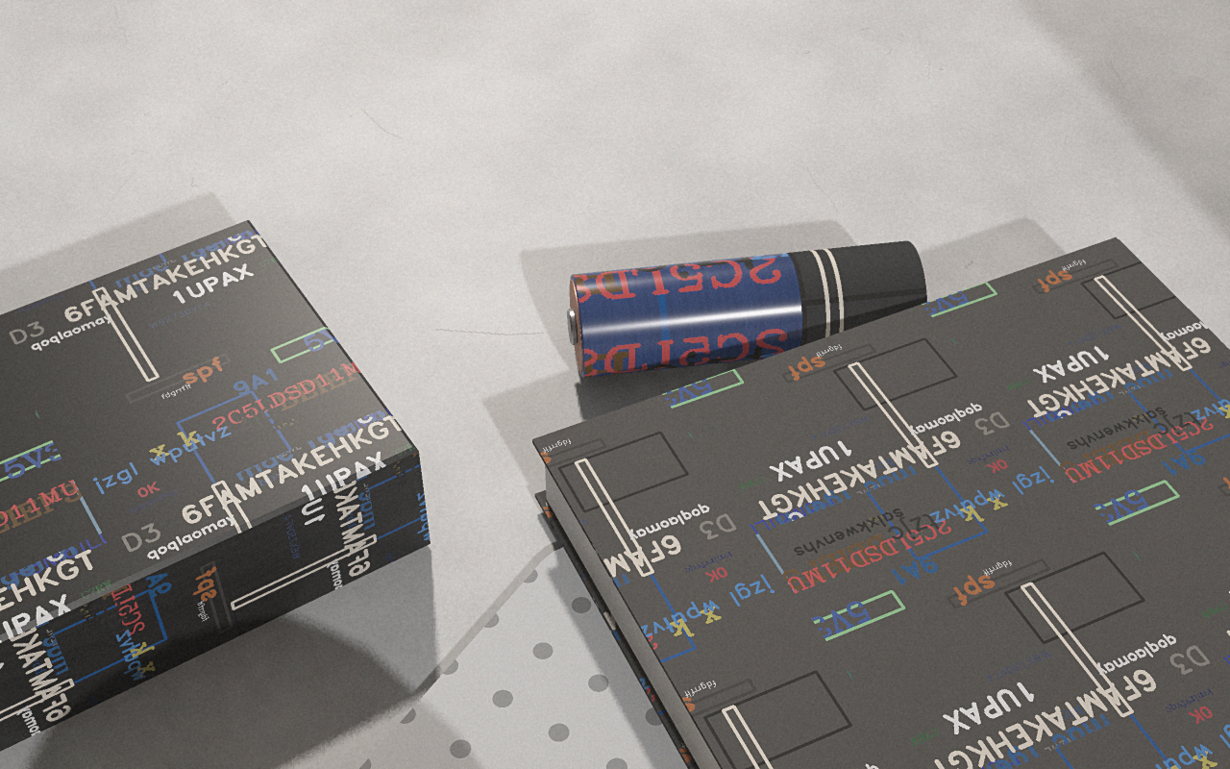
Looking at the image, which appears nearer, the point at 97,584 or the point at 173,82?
the point at 97,584

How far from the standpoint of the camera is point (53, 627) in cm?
26.8

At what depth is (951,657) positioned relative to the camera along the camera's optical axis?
0.272m

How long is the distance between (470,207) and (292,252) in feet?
0.135

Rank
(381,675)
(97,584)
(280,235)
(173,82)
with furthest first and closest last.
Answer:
1. (173,82)
2. (280,235)
3. (381,675)
4. (97,584)

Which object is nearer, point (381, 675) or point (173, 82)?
point (381, 675)

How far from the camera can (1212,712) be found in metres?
0.265

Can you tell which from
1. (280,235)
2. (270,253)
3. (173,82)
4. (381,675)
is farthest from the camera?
(173,82)

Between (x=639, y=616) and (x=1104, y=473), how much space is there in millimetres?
89

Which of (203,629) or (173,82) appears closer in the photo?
(203,629)

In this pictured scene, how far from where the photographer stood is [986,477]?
11.73 inches

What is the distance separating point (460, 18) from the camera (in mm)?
426

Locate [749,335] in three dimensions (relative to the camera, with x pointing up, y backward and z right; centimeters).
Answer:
(1.0, -33.0, 2.7)

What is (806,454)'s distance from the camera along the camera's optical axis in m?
0.301

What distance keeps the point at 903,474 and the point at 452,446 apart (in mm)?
89

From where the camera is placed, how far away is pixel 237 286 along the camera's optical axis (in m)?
0.318

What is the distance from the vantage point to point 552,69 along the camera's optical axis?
411 millimetres

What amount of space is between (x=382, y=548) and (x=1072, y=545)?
0.401 feet

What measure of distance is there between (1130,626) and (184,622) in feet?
0.523

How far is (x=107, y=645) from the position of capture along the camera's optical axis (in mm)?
278

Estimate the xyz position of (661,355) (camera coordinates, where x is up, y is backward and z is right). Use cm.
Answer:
(0.6, -33.0, 0.9)

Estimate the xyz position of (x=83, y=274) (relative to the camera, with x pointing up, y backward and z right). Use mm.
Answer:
(24, -361, -115)

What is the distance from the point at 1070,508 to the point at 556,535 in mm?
93
